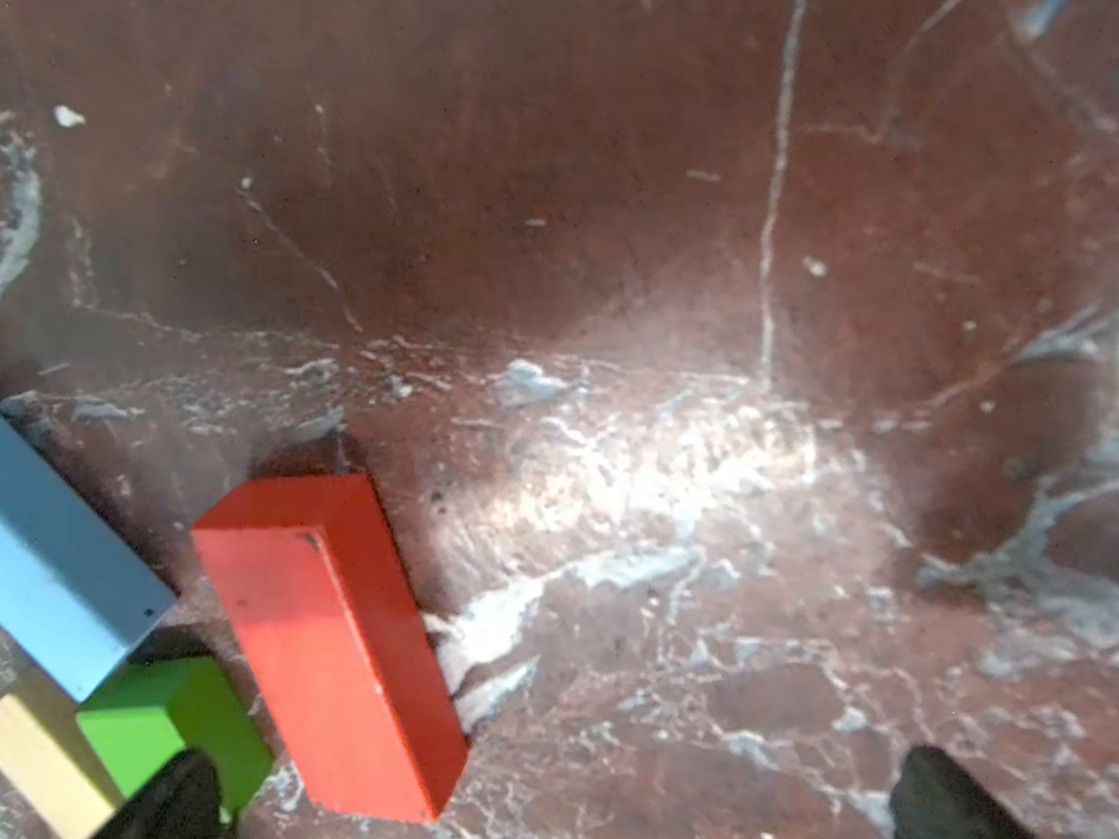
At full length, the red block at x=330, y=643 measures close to 6.5 cm.
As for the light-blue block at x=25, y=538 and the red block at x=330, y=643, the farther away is the light-blue block.
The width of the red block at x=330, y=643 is 3.3 cm.
